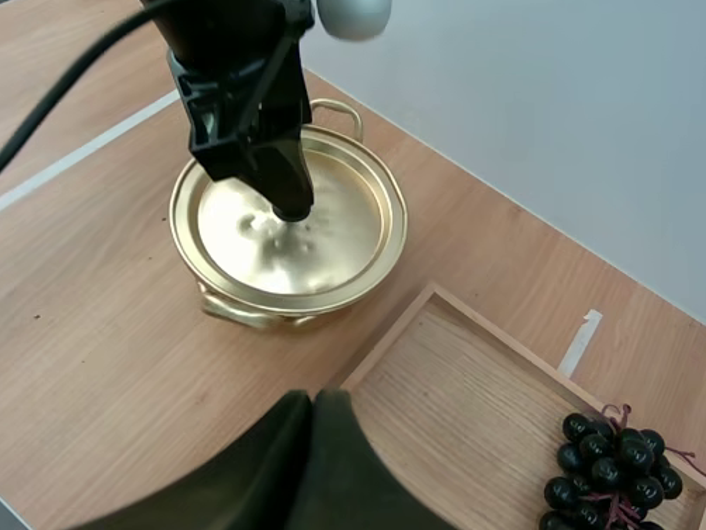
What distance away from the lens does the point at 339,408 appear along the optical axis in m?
0.11

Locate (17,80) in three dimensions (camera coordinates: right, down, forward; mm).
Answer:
(-317, -175, 530)

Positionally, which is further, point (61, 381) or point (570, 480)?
point (61, 381)

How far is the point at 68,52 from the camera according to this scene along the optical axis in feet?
1.83

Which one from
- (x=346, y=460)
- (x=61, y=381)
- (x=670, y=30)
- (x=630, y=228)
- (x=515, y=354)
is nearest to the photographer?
(x=346, y=460)

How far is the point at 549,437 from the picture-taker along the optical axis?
0.40 metres

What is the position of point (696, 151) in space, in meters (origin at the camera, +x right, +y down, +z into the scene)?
(0.249, -0.082, 0.381)

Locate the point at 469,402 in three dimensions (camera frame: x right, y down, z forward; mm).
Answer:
(87, 103, 405)

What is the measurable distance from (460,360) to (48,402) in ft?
0.96

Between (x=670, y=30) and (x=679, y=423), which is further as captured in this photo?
(x=679, y=423)

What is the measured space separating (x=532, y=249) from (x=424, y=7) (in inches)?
9.14

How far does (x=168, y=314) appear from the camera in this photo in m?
0.42

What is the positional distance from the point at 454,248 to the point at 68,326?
0.32 metres

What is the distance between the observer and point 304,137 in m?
0.43

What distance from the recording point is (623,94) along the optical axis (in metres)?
0.39

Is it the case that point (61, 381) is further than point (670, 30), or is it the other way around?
point (61, 381)

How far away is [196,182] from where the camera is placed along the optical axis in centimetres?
40.2

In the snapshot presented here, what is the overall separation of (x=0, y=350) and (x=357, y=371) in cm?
25.0

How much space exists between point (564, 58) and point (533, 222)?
165 millimetres

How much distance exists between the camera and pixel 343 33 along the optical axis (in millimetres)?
202

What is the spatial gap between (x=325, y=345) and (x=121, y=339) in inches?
5.87

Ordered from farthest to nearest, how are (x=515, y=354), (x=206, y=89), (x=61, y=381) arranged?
(x=515, y=354) → (x=61, y=381) → (x=206, y=89)

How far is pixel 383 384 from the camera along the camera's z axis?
404 millimetres
